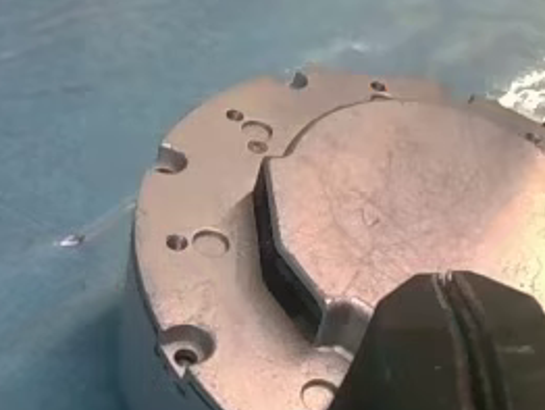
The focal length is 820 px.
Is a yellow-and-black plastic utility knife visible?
no
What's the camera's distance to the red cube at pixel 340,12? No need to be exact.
This image doesn't seem to have a red cube in it.
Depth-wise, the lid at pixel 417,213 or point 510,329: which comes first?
point 510,329
